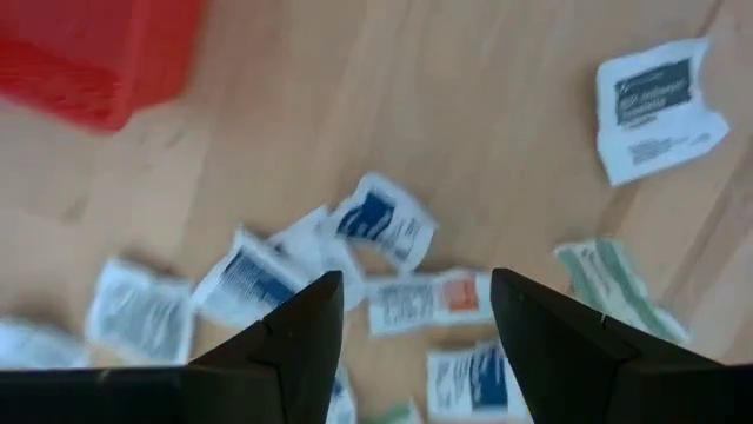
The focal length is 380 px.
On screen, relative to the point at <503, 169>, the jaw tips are lower.
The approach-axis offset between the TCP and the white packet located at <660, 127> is 76 mm.
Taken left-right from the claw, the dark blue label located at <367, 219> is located 16 mm left.
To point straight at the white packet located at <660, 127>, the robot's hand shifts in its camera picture up.
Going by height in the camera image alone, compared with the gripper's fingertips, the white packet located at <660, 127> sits higher.
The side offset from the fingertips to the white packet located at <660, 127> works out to 115 mm right.
